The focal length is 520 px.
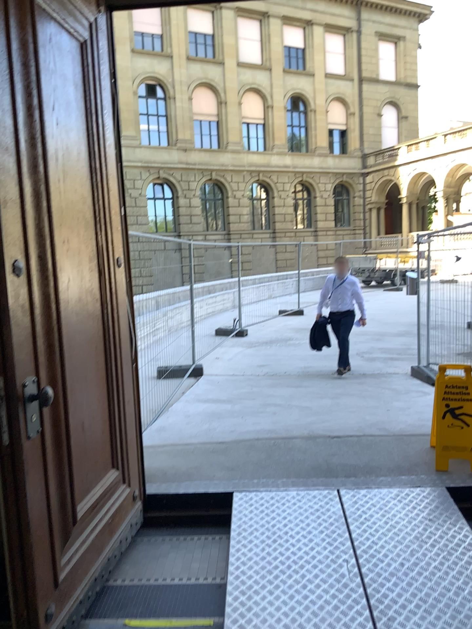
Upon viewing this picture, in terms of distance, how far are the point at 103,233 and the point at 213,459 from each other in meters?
1.80

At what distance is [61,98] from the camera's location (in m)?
2.17

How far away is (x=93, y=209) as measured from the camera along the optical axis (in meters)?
2.45

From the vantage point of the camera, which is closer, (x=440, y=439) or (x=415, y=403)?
(x=440, y=439)

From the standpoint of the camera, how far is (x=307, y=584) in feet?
7.49

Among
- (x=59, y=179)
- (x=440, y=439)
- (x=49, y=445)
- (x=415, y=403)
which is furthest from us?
(x=415, y=403)

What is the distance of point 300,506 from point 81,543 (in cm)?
121

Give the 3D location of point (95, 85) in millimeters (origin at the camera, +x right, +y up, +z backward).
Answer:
(-658, 1049, -2475)

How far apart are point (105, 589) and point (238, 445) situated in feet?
5.16

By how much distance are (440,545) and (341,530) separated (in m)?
0.46

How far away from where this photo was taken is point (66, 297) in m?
2.15

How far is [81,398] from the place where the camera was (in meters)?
2.26

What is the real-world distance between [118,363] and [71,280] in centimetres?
69

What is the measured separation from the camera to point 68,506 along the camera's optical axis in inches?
82.8

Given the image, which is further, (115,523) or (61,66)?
(115,523)

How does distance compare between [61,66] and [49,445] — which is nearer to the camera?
[49,445]

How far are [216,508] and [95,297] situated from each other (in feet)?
4.79

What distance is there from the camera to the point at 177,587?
2.44 meters

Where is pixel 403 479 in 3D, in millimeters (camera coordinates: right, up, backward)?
(992, -1012, -3084)

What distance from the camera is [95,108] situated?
2.46 m

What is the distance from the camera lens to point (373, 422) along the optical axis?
422 centimetres

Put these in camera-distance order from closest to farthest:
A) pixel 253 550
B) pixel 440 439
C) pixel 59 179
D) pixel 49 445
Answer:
pixel 49 445 < pixel 59 179 < pixel 253 550 < pixel 440 439

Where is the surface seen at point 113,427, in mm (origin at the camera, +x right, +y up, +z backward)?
(-627, -617, -2691)
